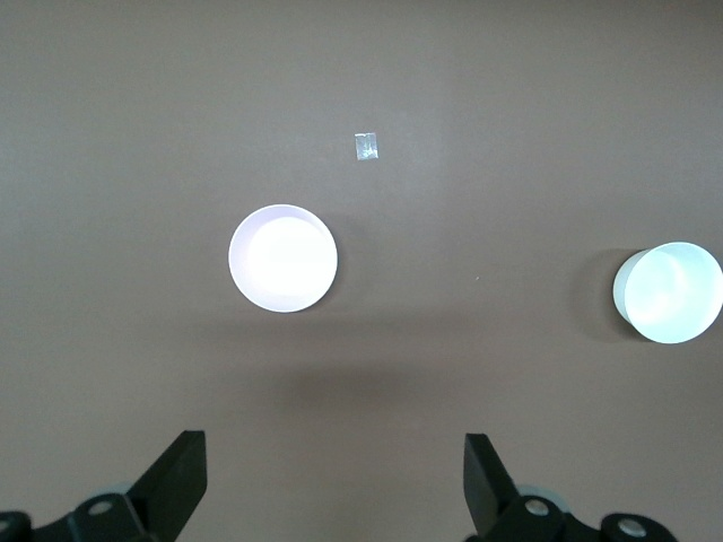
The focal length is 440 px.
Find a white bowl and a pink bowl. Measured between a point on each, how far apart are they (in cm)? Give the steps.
White bowl: at (670, 293), depth ≈ 53.5 cm
Pink bowl: at (282, 259), depth ≈ 52.5 cm
Difference in the image plane ≈ 47.6 cm
Depth difference = 53.5 − 52.5 = 1.0 cm
Distance = √(difference in the image plane² + depth difference²) = √(47.6² + 1.0²) = 47.6 cm
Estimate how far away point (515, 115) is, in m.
0.514
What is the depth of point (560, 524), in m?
0.098
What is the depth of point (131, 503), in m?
0.110
